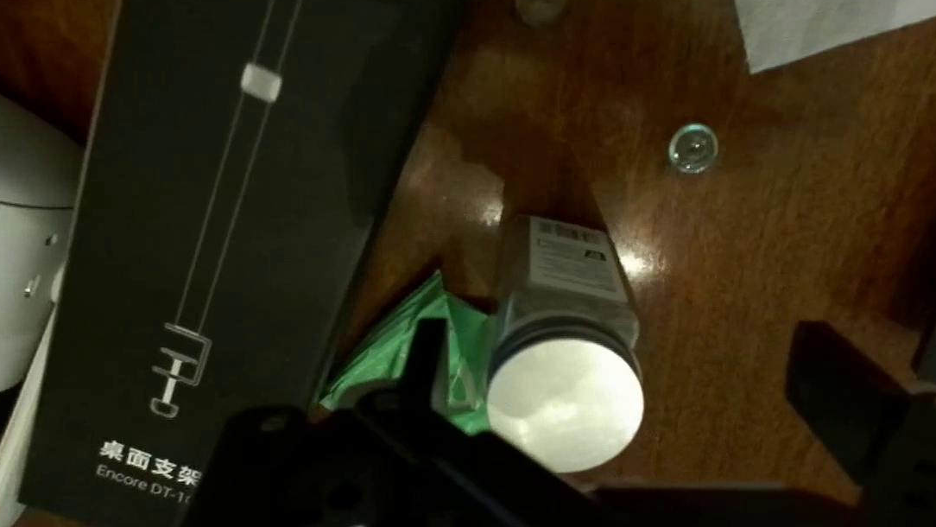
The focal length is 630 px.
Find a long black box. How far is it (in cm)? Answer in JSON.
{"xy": [301, 263], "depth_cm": 19.8}
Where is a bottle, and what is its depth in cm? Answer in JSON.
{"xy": [567, 348], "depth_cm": 16.0}
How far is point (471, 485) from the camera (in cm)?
8.6
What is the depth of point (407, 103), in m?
0.179
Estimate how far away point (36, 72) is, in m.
0.242
